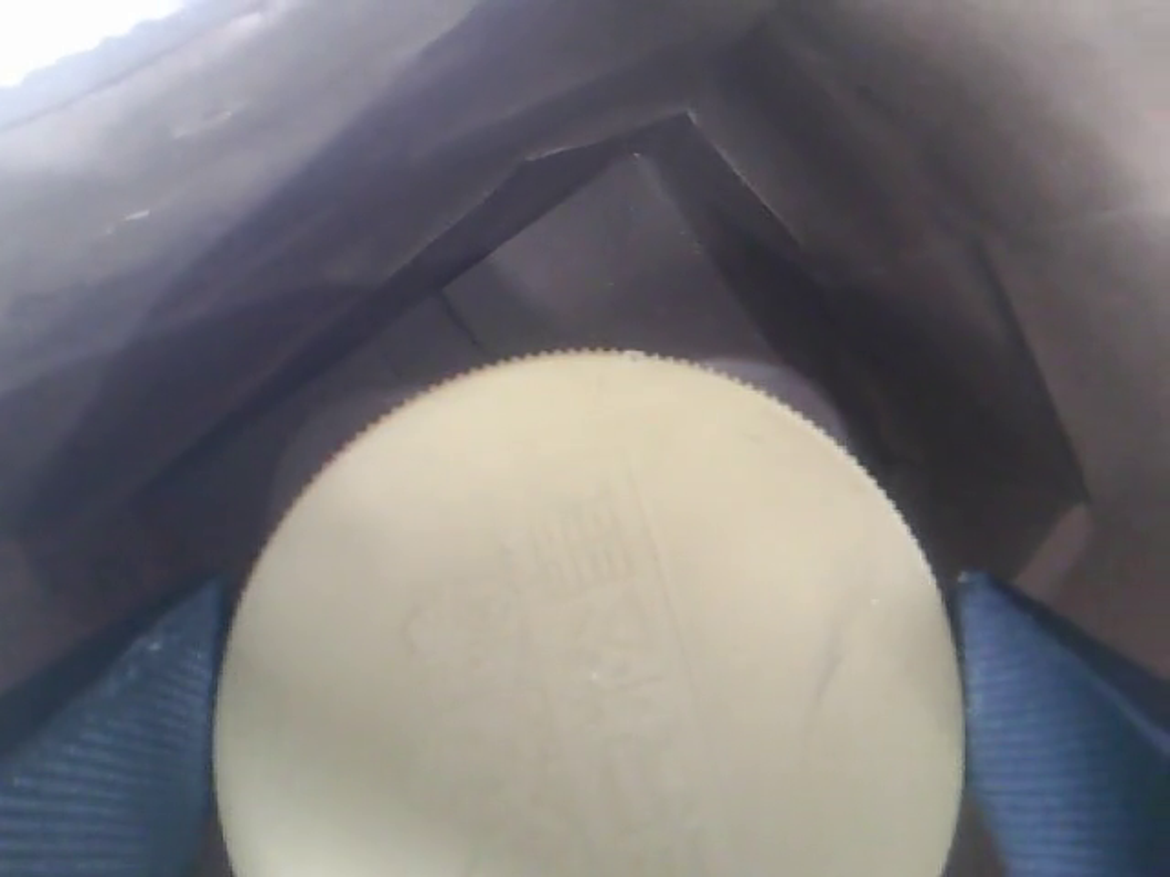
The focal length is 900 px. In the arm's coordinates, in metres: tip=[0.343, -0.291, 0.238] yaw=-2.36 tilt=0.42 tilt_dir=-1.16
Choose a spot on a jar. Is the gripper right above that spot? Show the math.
Jar: at (585, 622)
Going straight down, the gripper lands at: (595, 637)
Gap right in the image ≈ -0.006 m
Gap up in the image ≈ 0.008 m
Image right, in the arm's axes = (cos(yaw), sin(yaw)) = (cos(-2.36), sin(-2.36)) = (-0.710, -0.704)
Image up, in the arm's axes = (-sin(yaw), cos(yaw)) = (0.704, -0.710)
Move = gap right * image right + gap up * image up = -0.006 * (-0.710, -0.704) + 0.008 * (0.704, -0.710) = (0.010, -0.001) m
New position = tip + move = (0.343, -0.291) + (0.010, -0.001) = (0.353, -0.292) m
Distance to move = sqrt(0.010^2 + (-0.001)^2) = 0.010 m
Lined up (within 0.02 m)? 0.010 < 0.02, so yes
